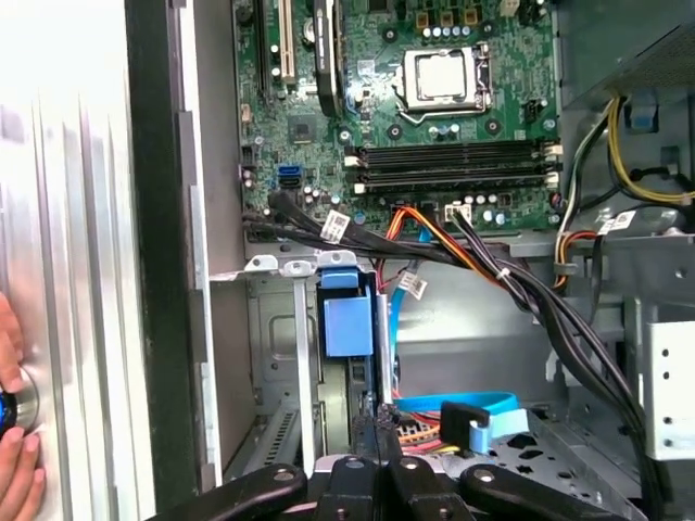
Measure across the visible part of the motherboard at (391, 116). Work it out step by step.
True span ≈ 24.2 cm
Edge pixels: (240, 116), (556, 116)
Apparent span = 556 - 240 = 316 px
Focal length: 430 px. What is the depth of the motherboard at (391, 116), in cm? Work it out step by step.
Depth = focal length × true span / apparent span = 430 × 24.2 / 316 = 32.9 cm
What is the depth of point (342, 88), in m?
0.298
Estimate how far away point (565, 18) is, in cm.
32.4
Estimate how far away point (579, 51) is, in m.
0.308
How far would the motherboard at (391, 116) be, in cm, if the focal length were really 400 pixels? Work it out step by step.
Depth = focal length × true span / apparent span = 400 × 24.2 / 316 = 30.6 cm
